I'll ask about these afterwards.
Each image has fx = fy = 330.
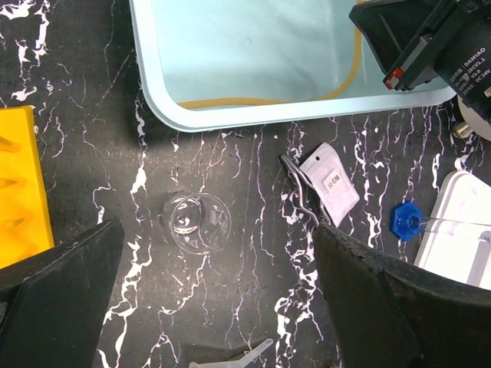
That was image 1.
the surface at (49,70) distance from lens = 308 mm
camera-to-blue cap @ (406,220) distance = 483 mm
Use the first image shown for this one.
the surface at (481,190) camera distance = 534 mm
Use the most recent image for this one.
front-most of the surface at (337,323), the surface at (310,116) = the surface at (337,323)
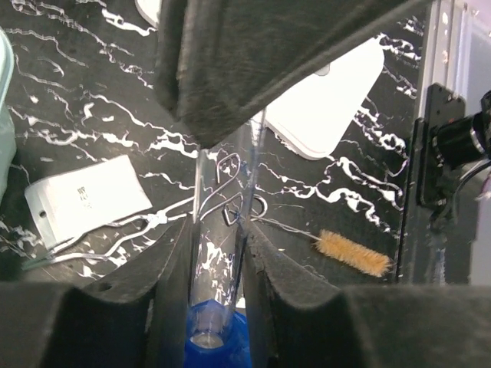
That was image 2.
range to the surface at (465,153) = 453 mm
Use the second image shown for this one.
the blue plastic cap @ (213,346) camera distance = 127 mm
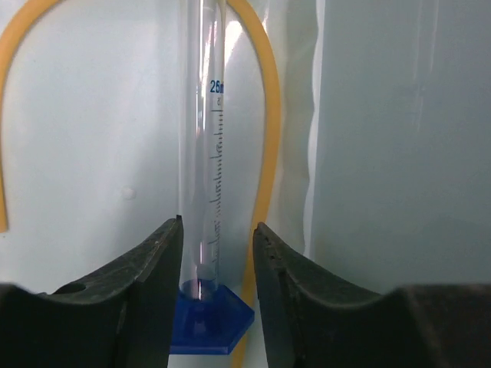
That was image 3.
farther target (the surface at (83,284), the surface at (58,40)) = the surface at (58,40)
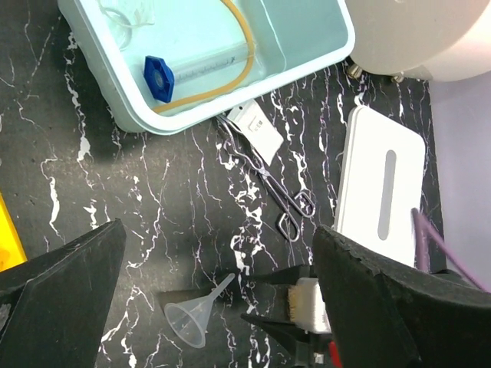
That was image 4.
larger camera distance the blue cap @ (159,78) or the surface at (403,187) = the surface at (403,187)
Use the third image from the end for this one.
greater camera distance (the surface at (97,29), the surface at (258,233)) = the surface at (97,29)
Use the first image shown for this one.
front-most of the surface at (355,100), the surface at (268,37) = the surface at (355,100)
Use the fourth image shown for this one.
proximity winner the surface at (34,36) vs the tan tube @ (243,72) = the surface at (34,36)
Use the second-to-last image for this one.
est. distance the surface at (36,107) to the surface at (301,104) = 141 mm
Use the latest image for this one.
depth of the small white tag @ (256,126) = 479 mm
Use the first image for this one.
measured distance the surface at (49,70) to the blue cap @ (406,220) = 480 mm
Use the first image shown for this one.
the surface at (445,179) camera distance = 520 mm
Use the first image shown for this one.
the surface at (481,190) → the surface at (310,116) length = 429 mm
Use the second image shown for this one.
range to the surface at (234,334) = 133 mm
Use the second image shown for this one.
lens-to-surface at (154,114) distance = 340 mm
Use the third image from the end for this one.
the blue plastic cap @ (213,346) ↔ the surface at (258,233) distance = 48 mm
